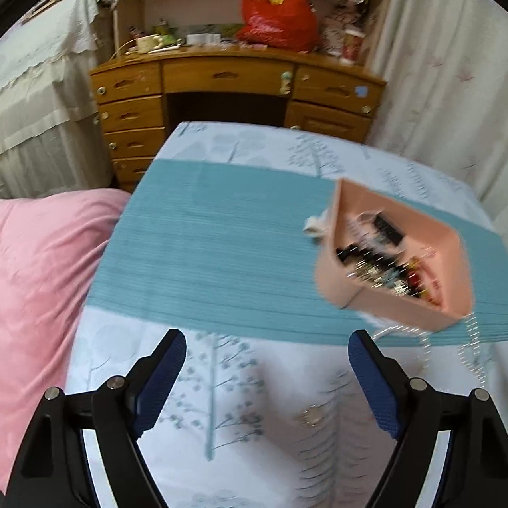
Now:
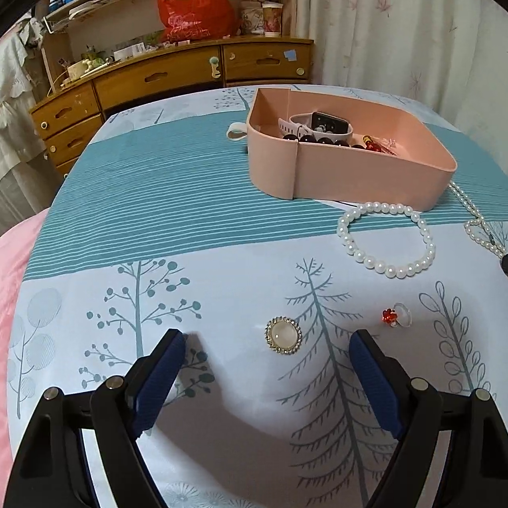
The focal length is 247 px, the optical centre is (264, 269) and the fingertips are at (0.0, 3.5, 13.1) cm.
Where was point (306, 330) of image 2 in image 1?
[326, 413]
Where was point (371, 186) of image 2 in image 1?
[403, 314]
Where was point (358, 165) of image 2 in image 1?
[400, 303]
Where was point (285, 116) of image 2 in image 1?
[354, 210]
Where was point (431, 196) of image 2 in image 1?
[444, 327]
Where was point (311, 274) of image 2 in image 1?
[340, 376]
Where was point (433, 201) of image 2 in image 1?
[445, 326]
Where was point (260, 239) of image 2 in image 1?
[312, 341]
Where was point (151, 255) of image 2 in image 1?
[226, 330]
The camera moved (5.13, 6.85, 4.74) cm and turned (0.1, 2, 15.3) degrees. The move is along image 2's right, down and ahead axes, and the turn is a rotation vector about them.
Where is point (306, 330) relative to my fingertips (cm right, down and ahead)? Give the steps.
Same point in image 1: (326, 413)
Lens distortion: too large to triangulate
Depth ≈ 12.3 cm
Right of the camera ≈ 2.2 cm
Down from the camera ≈ 3.2 cm
Offset = (right, down, depth) - fingertips = (2.2, 3.2, 12.3) - (0.0, 3.5, 13.1) = (2.2, -0.3, -0.8) cm
Would closing now pinch that exact spot? maybe
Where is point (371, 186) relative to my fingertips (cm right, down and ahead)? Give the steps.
Same point in image 1: (403, 314)
Lens distortion: too large to triangulate
Depth ≈ 15.9 cm
Right of the camera ≈ 7.8 cm
Down from the camera ≈ -6.0 cm
Offset = (right, down, depth) - fingertips = (7.8, -6.0, 15.9) - (0.0, 3.5, 13.1) = (7.8, -9.5, 2.8) cm
Would closing now pinch that exact spot? no
